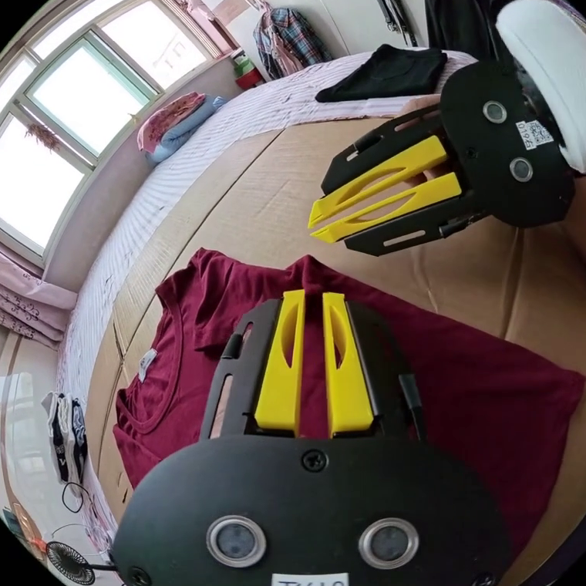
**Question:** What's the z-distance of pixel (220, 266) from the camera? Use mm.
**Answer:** 525 millimetres.

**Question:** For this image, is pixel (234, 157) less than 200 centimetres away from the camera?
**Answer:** Yep.

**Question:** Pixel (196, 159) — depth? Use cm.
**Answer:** 147.1 centimetres.

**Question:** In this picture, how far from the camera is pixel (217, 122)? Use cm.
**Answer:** 187.4 centimetres.

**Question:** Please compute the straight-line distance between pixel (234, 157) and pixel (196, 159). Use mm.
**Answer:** 847 millimetres.

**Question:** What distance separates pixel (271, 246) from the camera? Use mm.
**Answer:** 520 millimetres.

